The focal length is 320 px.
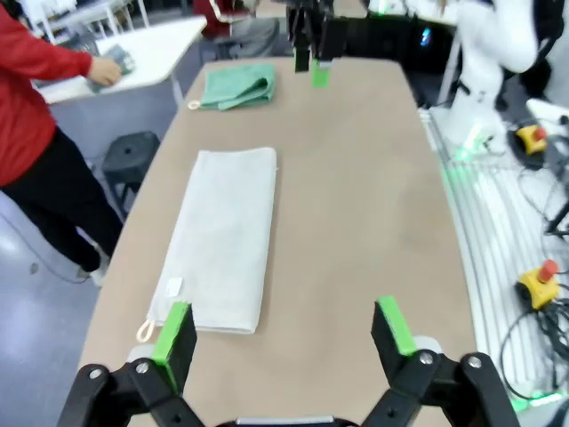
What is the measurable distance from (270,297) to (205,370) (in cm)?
14.3

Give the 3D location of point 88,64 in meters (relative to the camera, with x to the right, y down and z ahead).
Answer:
(-0.565, -0.448, 0.736)

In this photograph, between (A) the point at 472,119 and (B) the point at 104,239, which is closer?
(A) the point at 472,119

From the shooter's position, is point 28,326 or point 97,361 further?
point 28,326

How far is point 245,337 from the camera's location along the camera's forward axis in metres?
0.431

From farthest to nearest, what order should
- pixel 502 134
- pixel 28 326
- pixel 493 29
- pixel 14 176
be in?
pixel 28 326, pixel 502 134, pixel 14 176, pixel 493 29

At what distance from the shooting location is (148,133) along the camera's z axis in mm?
1488

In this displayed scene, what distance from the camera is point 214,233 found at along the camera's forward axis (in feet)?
1.765

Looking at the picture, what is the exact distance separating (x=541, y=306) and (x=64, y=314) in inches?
76.39

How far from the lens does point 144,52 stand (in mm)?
1080

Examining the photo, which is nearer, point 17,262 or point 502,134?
point 502,134

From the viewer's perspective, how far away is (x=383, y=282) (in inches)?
18.37

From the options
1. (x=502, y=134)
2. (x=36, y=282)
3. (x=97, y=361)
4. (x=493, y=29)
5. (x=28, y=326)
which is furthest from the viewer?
(x=36, y=282)

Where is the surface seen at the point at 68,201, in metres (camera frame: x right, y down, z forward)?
(-0.694, -0.058, 0.881)

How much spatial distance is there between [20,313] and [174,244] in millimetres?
1666

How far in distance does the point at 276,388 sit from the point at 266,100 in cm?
63.6

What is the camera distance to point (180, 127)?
2.392 ft

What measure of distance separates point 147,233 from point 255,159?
25.1cm

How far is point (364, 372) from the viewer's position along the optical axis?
39.0cm

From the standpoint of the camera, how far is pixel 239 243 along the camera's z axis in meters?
0.523

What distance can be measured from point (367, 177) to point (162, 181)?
40.7 centimetres

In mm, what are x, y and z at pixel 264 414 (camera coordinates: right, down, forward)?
(-25, 253, 364)

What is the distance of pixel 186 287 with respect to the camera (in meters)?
0.480
